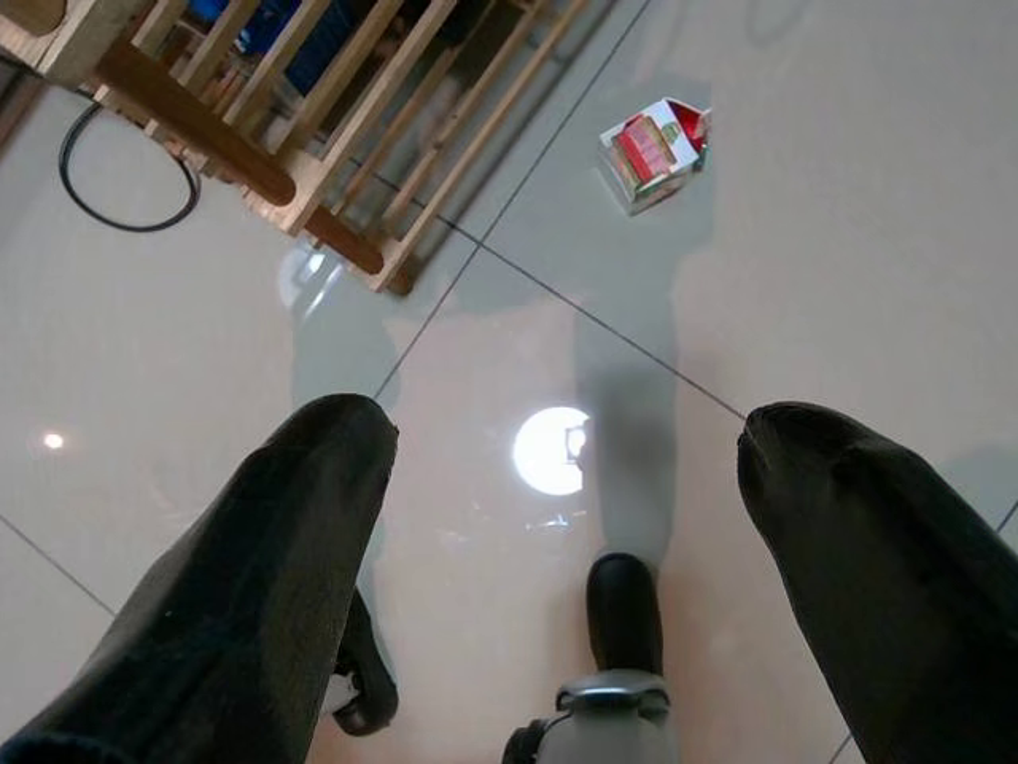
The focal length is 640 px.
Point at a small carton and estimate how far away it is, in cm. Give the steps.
Pixel: (652, 152)
Endpoints: (607, 182), (710, 118)
Size in the image = sqrt((710 - 607)**2 + (182 - 118)**2) = 121 px
Actual size ~ 11.6 cm
Depth = focal length * actual size / size in the image = 640 * 11.6 / 121 = 61.4 cm
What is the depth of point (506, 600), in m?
0.667
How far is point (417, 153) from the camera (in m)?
0.715
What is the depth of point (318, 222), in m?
0.485
